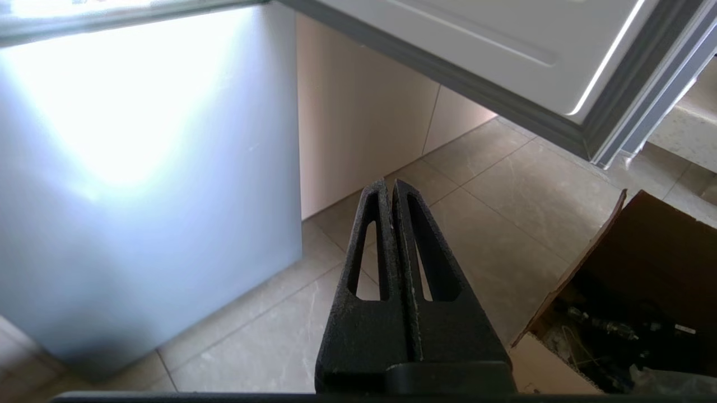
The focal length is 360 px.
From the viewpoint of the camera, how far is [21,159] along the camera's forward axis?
497mm

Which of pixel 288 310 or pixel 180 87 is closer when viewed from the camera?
pixel 180 87

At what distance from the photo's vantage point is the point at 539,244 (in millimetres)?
1384

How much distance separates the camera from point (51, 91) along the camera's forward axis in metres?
0.480

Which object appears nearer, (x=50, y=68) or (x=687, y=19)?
(x=687, y=19)

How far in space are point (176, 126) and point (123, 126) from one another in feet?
0.270

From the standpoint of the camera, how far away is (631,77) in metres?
0.309

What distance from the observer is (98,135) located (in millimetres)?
550

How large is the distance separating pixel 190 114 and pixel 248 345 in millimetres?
674

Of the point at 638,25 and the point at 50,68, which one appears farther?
the point at 50,68

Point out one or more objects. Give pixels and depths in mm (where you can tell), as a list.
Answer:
- floor tiles (503, 224): 1446 mm
- open door (503, 45)
- cardboard box (615, 291)

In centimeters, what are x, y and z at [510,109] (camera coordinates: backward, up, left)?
(-40.1, 10.5, -16.8)

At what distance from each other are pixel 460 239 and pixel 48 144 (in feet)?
3.973

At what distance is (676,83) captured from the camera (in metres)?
0.320

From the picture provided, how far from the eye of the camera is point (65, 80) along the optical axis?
48.6 centimetres

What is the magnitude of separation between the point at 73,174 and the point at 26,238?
4.90 inches

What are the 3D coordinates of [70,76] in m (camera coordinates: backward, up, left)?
(-0.487, 0.173, 0.397)

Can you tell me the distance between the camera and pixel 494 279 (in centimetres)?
125.2
